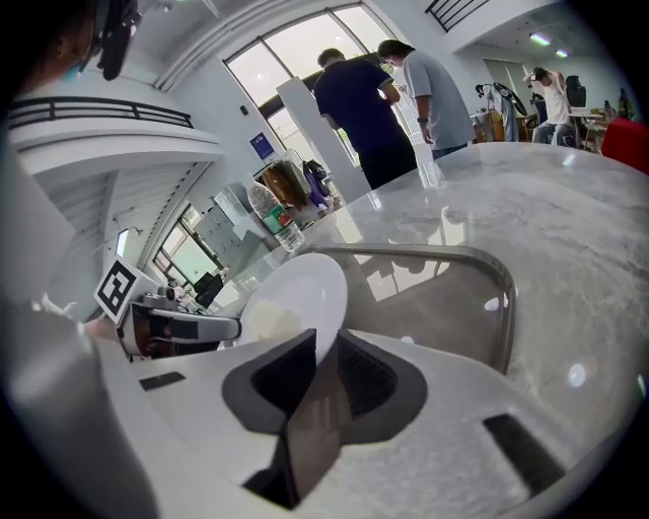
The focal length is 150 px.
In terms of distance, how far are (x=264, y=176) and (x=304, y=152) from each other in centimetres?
103.0

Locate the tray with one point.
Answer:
(502, 295)

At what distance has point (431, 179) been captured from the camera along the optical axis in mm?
300

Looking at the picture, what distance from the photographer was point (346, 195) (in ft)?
5.270

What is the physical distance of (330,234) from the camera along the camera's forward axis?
14.07 inches

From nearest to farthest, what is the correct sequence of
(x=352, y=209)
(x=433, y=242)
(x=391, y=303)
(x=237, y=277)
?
(x=391, y=303)
(x=433, y=242)
(x=352, y=209)
(x=237, y=277)

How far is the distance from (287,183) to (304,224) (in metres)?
0.823

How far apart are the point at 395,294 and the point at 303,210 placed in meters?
2.880

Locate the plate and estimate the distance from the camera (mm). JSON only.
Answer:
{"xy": [295, 299], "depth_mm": 161}

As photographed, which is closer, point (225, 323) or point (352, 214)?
point (225, 323)

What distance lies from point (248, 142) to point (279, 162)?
83.9 cm

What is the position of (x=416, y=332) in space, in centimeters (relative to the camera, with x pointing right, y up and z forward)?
(7.2, -6.3, 10.3)

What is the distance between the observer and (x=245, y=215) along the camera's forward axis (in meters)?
2.616

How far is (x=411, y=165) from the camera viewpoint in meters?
0.746

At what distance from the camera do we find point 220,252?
2.959 meters

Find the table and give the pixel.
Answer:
[548, 223]

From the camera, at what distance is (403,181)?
1.275 ft

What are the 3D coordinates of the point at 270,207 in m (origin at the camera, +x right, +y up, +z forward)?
(-0.135, 0.113, 0.352)

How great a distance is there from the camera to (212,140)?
6.971 feet

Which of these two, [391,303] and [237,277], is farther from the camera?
[237,277]
